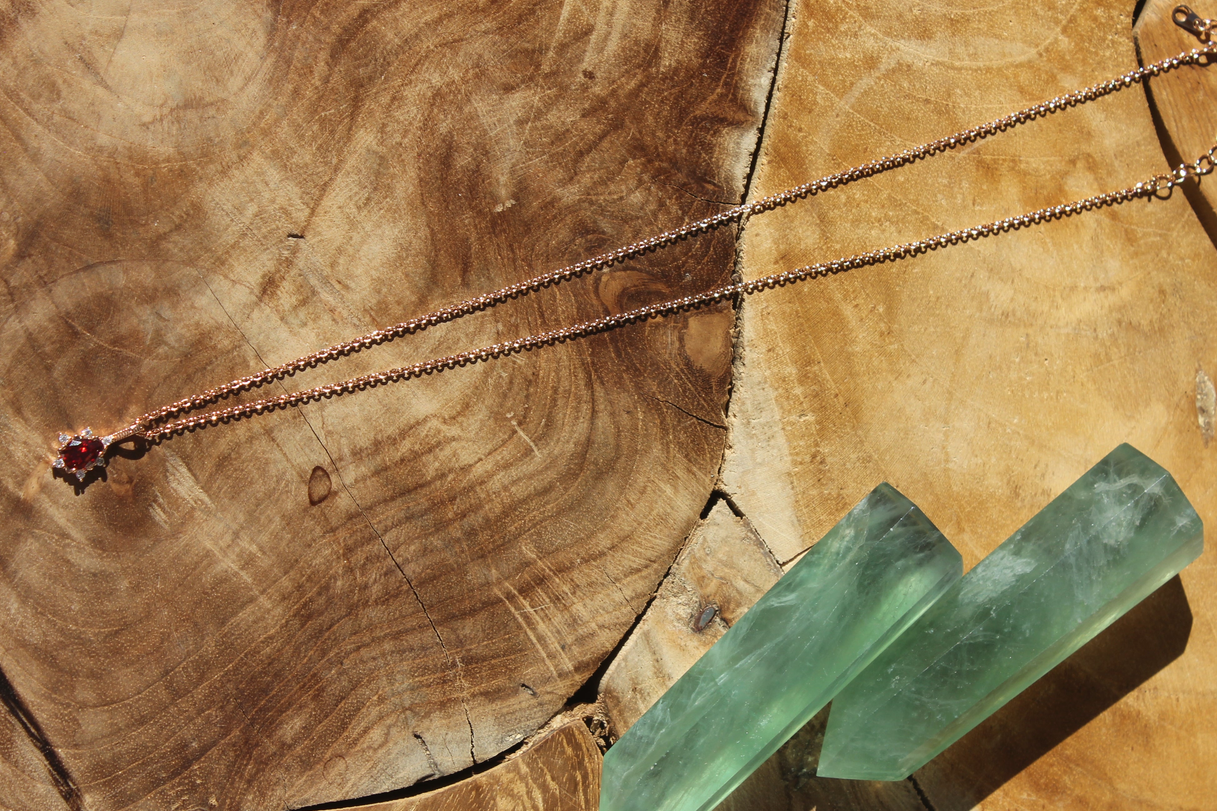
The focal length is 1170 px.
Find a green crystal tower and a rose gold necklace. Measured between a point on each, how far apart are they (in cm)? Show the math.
Green crystal tower: at (1013, 617), depth ~ 20.0 cm
Rose gold necklace: at (181, 423), depth ~ 20.0 cm
Gap across the image ~ 14.5 cm
Depth gap = 20.0 - 20.0 = 0.0 cm
Distance = sqrt(gap across the image**2 + depth gap**2) = sqrt(14.5**2 + 0.0**2) = 14.5 cm
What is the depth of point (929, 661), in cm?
20.1
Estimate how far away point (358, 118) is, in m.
0.201
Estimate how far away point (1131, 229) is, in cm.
21.1
